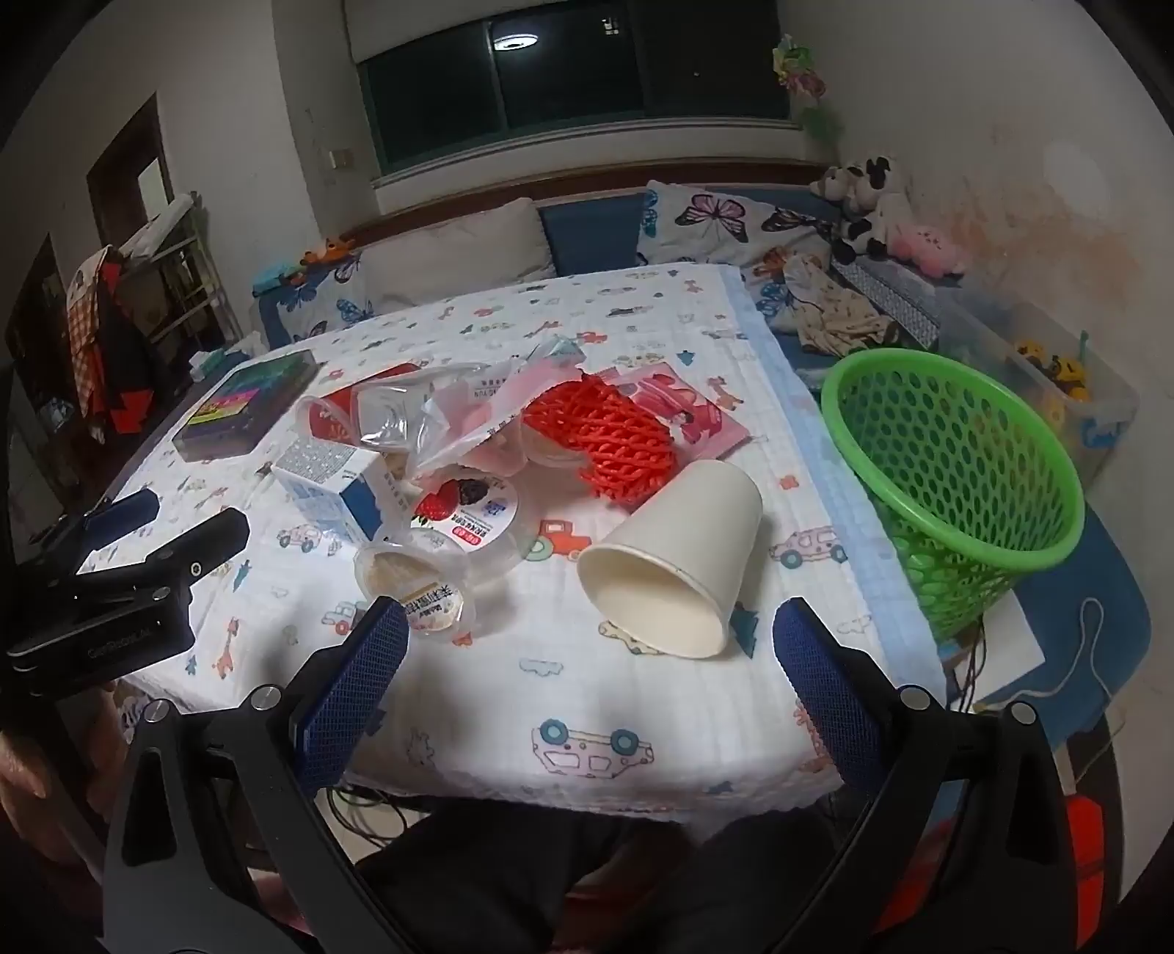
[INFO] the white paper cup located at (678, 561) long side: 9.5 centimetres
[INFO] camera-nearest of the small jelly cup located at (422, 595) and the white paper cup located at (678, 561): the white paper cup
